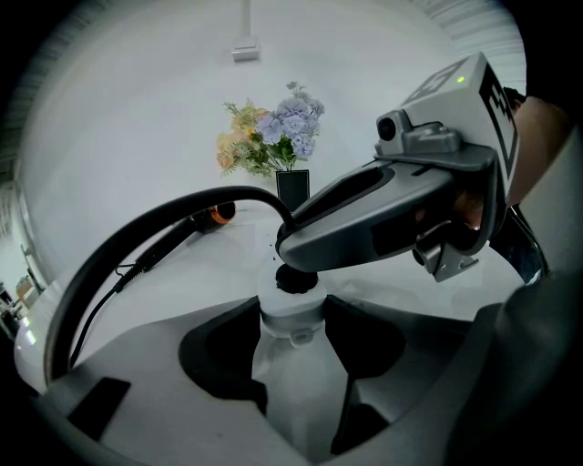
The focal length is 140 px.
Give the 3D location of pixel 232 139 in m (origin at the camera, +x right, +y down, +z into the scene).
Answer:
(-0.113, -0.176, 0.222)

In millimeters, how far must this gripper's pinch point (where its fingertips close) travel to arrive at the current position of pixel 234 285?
85

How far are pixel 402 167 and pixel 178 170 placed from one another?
57.8cm

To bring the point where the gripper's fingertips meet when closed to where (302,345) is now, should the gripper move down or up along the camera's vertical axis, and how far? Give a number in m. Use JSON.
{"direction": "down", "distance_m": 0.033}

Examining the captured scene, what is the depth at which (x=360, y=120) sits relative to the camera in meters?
0.41

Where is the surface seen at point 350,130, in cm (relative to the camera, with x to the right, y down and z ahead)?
(21.8, -38.0, 42.4)

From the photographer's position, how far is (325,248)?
0.07m

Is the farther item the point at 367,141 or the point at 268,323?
the point at 367,141

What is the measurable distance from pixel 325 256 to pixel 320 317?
2.08 inches

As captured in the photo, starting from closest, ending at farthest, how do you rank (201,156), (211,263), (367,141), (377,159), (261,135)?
(377,159) < (211,263) < (261,135) < (201,156) < (367,141)

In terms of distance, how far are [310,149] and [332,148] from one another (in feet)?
0.94

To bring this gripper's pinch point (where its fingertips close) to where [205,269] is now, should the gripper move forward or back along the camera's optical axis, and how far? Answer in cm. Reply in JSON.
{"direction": "forward", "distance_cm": 6.5}

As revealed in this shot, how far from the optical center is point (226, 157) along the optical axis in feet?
0.74

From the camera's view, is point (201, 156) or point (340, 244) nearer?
point (340, 244)

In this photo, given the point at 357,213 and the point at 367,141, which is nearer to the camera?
the point at 357,213

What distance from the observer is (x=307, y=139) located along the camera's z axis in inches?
8.57

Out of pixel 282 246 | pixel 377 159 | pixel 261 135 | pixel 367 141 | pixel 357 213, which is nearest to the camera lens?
pixel 357 213

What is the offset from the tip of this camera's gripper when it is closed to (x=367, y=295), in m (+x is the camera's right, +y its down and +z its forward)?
(0.072, 0.014, 0.018)

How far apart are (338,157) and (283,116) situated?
1.024 ft

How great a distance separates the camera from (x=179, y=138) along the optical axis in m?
0.33

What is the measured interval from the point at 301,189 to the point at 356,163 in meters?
0.29

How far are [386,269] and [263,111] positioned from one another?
403 millimetres

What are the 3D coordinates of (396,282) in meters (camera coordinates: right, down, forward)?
(0.126, 0.061, 0.137)

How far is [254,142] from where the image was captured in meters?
0.26

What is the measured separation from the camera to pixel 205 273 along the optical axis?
0.17 metres

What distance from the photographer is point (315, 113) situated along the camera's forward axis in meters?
0.24

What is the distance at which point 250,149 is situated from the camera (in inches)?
10.12
